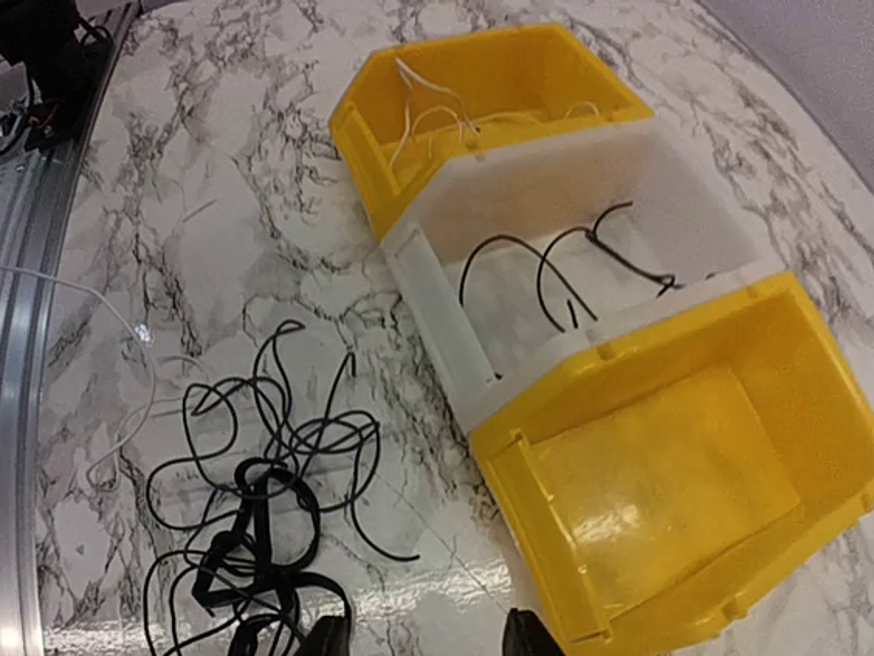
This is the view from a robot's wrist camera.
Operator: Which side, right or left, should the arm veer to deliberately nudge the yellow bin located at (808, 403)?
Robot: right
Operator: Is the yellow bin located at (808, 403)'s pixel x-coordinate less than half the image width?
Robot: no
